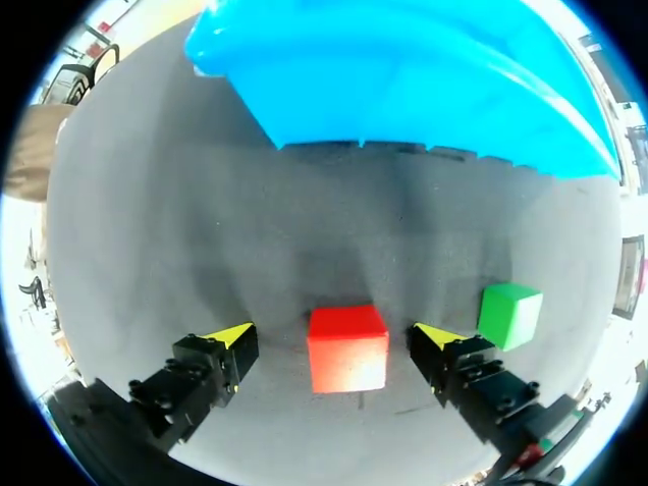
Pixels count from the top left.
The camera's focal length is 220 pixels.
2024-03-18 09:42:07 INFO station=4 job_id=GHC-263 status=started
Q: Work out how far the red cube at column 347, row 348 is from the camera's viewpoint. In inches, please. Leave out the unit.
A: 3
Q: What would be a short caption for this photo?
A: Gripper reaching for a block
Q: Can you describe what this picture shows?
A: A fisheye view shows a two-fingered gripper over a grey surface, with a red block between its fingers, a green block to the right and a blue plastic container at the top.
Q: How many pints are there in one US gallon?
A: 8 pints
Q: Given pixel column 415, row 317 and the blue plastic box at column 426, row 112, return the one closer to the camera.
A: blue plastic box at column 426, row 112
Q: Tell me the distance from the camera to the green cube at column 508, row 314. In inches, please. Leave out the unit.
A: 3
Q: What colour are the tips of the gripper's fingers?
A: Yellow and black
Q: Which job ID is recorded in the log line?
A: The job ID in the log line is GHC-263.
